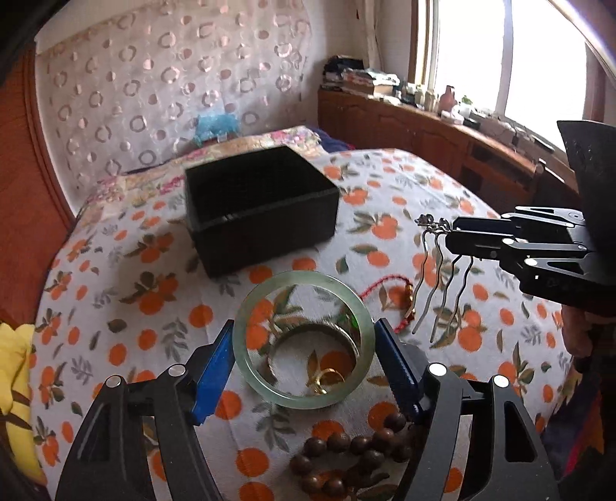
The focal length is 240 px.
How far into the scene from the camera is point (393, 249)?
0.227m

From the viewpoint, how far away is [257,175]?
270 millimetres

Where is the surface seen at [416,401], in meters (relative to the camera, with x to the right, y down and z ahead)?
(0.035, 0.044, 0.060)

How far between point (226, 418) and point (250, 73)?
7.070 feet

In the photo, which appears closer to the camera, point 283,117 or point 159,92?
point 159,92

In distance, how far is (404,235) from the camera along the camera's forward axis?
242mm

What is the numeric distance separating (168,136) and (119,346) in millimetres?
1983

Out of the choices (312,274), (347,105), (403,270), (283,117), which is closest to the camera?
(312,274)

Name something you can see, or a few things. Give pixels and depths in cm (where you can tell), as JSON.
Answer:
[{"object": "orange-print cloth", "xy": [116, 293], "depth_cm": 17.9}, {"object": "black box", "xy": [258, 208]}]

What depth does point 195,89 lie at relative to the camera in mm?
1342

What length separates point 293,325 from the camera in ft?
0.559

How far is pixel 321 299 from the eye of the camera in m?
0.187

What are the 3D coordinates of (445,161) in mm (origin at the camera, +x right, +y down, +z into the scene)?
(794, -582, 1109)

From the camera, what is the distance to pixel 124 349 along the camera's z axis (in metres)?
0.143

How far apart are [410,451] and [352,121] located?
78.91 inches

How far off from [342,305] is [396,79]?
1.929m

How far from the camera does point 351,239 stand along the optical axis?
234mm

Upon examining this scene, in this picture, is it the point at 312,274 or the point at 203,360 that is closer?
the point at 203,360
